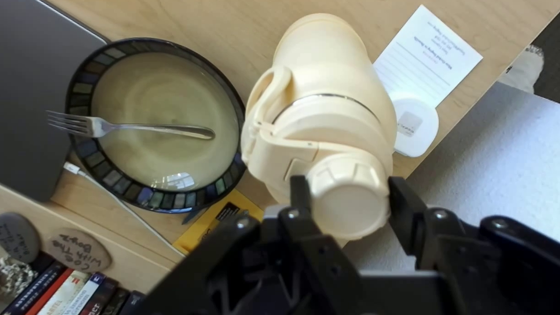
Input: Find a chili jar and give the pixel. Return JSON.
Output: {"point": null}
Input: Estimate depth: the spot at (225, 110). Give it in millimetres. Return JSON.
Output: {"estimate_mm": 395}
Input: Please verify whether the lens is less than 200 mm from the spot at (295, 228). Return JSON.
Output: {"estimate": true}
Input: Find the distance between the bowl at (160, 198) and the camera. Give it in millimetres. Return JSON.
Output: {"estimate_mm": 412}
